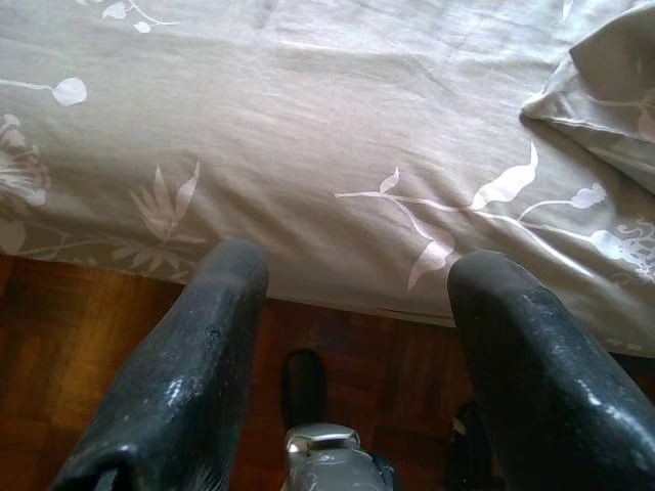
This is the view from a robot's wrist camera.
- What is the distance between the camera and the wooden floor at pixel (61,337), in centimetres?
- Approximately 70.0 centimetres.
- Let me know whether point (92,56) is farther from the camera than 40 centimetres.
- No.
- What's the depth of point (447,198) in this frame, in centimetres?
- Approximately 28.9 centimetres.
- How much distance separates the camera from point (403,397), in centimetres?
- Approximately 71.2 centimetres.
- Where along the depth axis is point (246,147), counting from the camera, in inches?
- Approximately 11.0 inches.
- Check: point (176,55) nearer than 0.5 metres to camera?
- Yes.
